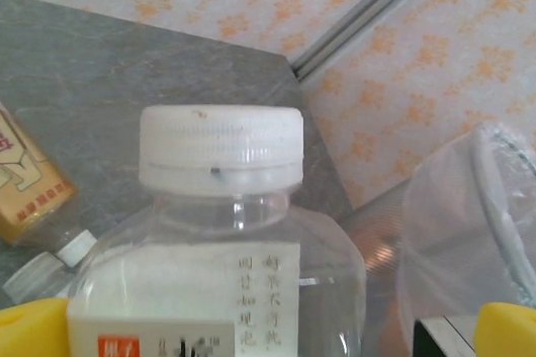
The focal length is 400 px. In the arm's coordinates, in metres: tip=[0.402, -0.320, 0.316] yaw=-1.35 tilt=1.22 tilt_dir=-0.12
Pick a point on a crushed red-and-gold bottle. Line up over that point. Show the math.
Crushed red-and-gold bottle: pixel (3, 167)
Where the gripper would land: (276, 320)
Offset right in the picture: about -0.064 m
Offset up in the picture: about 0.151 m
Picture right, in the arm's axes = (cos(yaw), sin(yaw)) = (cos(-1.35), sin(-1.35)) = (0.219, -0.976)
Picture up, in the arm's axes = (-sin(yaw), cos(yaw)) = (0.976, 0.219)
Move = offset right * picture right + offset up * picture up = -0.064 * (0.219, -0.976) + 0.151 * (0.976, 0.219) = (0.133, 0.096) m
Target = tip + move = (0.402, -0.320) + (0.133, 0.096) = (0.535, -0.224) m
Length of the move = sqrt(0.133^2 + 0.096^2) = 0.164 m
Lined up before the move (within 0.02 m)? 0.164 >= 0.02, so no
